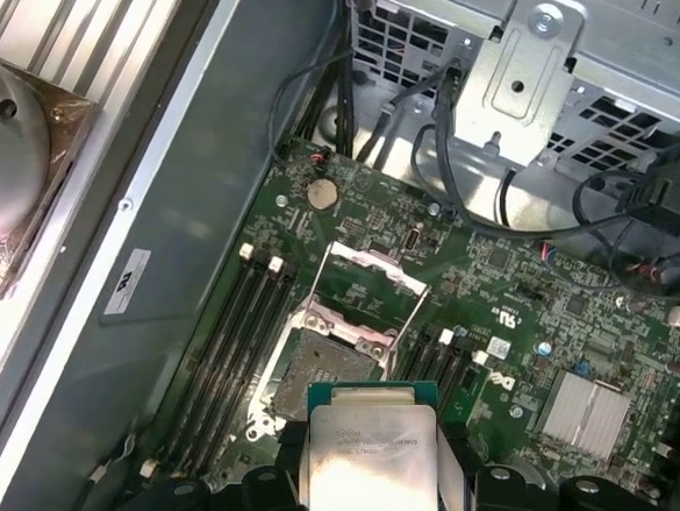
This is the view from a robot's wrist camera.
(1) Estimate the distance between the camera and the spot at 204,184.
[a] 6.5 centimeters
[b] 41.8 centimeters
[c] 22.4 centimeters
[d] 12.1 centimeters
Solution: [c] 22.4 centimeters
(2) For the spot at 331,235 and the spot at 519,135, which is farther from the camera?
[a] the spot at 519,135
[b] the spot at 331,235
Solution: [b] the spot at 331,235
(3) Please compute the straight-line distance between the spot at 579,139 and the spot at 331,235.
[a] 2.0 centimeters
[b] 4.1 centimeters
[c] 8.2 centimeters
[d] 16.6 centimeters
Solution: [d] 16.6 centimeters
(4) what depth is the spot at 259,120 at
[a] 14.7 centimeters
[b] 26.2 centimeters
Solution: [b] 26.2 centimeters
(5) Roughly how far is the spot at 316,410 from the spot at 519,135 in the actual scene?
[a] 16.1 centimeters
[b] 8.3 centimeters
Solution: [a] 16.1 centimeters
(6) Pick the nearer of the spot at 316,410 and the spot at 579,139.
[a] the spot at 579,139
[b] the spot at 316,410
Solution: [b] the spot at 316,410
